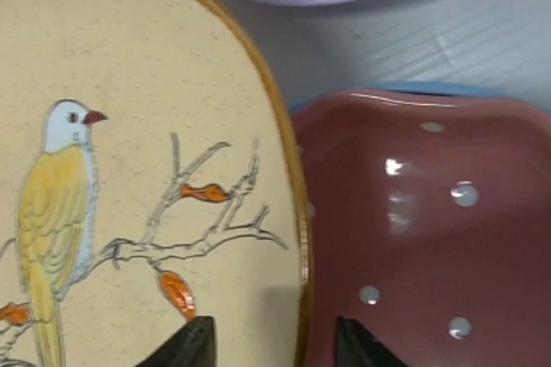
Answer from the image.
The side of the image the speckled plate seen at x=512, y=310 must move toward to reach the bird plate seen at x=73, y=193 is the left.
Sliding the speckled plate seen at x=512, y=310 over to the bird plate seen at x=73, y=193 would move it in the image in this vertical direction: up.
